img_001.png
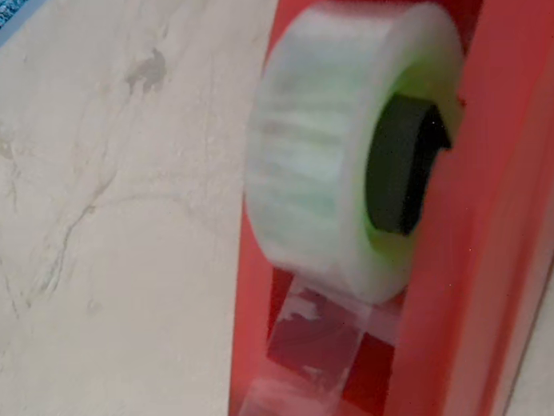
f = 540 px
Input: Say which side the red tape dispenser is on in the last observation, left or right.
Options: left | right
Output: right
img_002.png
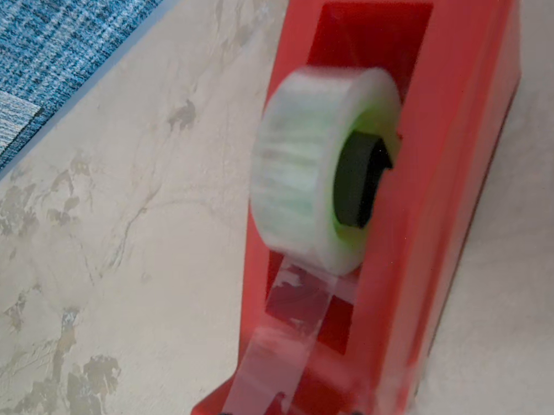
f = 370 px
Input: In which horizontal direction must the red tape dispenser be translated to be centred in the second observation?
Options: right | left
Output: left
